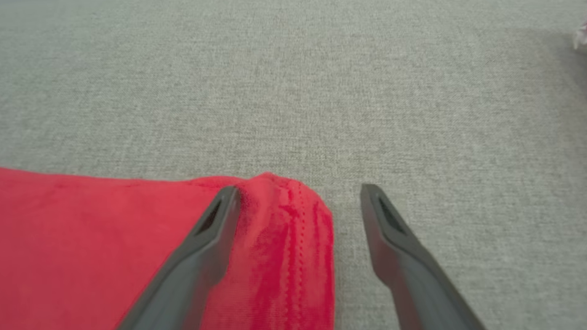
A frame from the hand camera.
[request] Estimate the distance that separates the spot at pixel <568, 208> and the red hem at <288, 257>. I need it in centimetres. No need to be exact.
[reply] 12 centimetres
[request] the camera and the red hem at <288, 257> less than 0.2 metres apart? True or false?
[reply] True
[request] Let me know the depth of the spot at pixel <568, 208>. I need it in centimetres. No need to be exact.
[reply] 12 centimetres
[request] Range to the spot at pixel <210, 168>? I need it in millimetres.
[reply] 134 millimetres
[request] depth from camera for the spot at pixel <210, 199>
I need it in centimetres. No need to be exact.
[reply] 12 centimetres
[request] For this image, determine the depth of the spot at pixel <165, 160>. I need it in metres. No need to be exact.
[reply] 0.14 metres
